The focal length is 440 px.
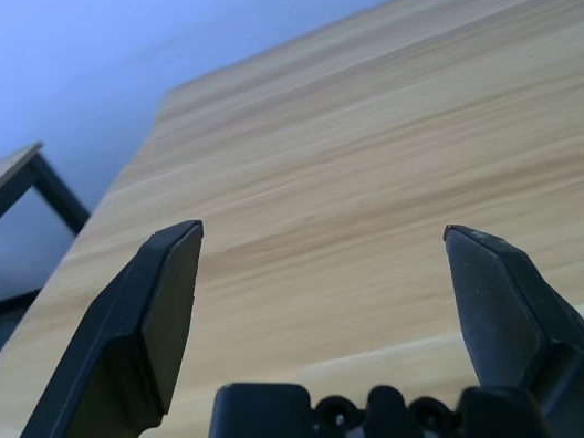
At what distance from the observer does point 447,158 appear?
1.216 ft

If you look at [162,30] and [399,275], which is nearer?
[399,275]

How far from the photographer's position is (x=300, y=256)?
0.35 m

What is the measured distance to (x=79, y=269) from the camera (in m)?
0.50

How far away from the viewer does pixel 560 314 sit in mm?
84

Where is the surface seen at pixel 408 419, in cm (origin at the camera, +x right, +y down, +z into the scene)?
(1.7, 2.9, 6.3)

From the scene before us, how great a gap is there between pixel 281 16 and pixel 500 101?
668mm

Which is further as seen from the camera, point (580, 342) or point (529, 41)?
point (529, 41)

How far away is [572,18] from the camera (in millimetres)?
474

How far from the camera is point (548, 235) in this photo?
0.27 m

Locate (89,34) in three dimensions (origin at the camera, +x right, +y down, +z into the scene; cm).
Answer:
(-48.3, -43.8, 103.9)

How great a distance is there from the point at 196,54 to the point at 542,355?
106.8cm

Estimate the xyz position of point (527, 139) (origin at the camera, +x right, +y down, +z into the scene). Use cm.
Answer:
(18.8, -6.3, 34.6)

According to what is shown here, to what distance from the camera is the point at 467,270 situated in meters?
0.11

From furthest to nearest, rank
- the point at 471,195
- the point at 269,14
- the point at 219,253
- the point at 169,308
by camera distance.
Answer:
the point at 269,14 > the point at 219,253 > the point at 471,195 > the point at 169,308

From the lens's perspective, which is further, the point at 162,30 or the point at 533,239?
the point at 162,30

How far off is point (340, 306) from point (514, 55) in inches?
14.00

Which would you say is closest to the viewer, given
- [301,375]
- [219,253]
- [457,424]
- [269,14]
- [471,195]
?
[457,424]

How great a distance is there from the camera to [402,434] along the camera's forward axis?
0.201 feet

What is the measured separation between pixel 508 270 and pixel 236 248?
0.32 metres

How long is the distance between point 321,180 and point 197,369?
0.21m

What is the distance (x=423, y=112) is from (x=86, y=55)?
938 millimetres

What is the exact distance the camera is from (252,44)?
99.1 centimetres
